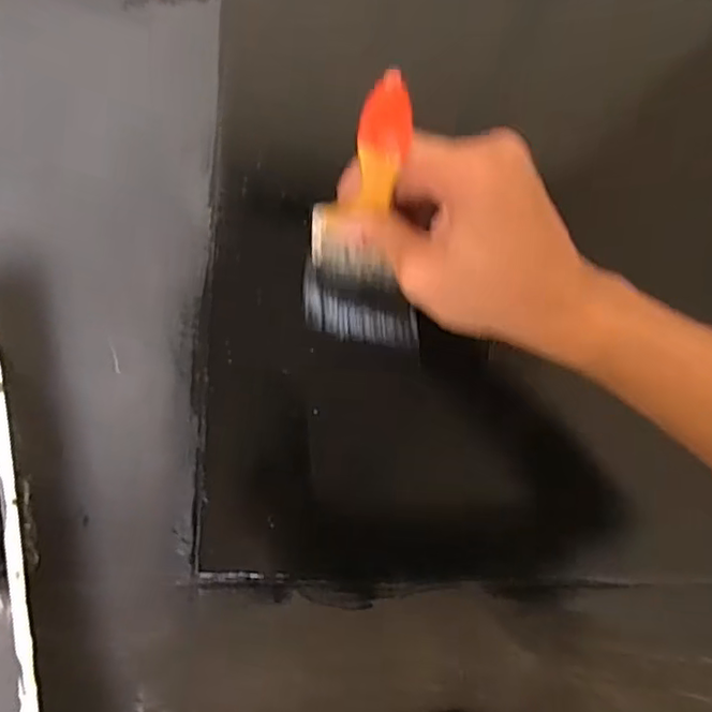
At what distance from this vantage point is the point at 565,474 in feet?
2.21

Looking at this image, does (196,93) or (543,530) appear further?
(543,530)

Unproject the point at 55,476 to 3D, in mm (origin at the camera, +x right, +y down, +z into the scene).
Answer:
(-185, 74, 411)

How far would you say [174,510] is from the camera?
420 mm

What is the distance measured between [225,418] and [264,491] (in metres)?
0.09

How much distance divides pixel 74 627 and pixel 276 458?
0.909 feet

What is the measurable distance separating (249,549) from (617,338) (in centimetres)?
46.3

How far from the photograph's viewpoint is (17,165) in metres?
0.43

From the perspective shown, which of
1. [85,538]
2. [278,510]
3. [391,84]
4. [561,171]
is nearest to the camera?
[391,84]

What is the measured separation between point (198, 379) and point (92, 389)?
66 mm

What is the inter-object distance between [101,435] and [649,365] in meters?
0.32

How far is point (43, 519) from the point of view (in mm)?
406

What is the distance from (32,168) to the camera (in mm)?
431

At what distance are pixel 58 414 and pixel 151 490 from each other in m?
0.07

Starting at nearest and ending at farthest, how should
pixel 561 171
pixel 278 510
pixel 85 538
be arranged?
pixel 85 538
pixel 278 510
pixel 561 171

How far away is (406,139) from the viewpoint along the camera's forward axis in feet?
0.96

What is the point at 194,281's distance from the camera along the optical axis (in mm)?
431

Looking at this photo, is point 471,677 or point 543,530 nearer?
point 471,677

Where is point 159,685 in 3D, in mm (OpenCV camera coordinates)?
(-120, 201, 409)

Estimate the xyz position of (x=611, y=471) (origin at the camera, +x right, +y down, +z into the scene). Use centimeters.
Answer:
(24.5, 11.0, 64.1)

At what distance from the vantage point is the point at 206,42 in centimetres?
44.7

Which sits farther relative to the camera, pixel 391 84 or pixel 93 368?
pixel 93 368

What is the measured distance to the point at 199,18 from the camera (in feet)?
1.47
